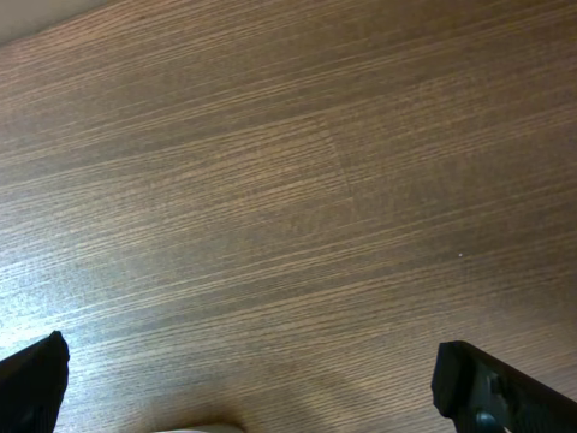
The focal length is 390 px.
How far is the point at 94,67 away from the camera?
0.281 metres

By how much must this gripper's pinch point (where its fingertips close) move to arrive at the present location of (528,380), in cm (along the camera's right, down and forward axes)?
(5.2, -0.4, -1.9)

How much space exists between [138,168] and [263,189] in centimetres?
9.2

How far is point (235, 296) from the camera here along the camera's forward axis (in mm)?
259

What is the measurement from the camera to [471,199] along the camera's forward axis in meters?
0.261

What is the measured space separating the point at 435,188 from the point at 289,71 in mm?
128

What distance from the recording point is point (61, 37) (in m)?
0.285

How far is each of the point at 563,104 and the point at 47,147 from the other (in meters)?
0.358

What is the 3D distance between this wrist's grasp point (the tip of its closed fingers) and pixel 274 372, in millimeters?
171

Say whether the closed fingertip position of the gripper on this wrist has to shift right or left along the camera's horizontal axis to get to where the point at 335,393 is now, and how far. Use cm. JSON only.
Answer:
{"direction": "right", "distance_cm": 3.8}

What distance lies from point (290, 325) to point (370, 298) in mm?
55

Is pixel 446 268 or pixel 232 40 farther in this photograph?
pixel 232 40

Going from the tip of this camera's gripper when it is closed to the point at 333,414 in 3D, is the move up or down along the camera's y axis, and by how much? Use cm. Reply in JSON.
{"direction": "down", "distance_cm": 9.0}

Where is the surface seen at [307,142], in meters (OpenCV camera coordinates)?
(0.012, -0.051, 0.269)

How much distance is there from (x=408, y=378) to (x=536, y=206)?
0.446 feet

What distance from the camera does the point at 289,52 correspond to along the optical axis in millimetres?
277

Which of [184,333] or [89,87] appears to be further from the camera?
[89,87]

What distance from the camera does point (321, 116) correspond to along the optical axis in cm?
27.1

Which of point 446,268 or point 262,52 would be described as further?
point 262,52

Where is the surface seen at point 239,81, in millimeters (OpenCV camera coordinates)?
(-35, -96, 276)

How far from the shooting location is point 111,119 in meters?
0.276

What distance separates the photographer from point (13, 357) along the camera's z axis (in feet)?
0.242

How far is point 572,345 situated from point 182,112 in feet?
0.961

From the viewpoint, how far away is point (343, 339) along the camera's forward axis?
25.4 centimetres

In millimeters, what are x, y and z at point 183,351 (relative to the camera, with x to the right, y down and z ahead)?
(-71, 91, 256)
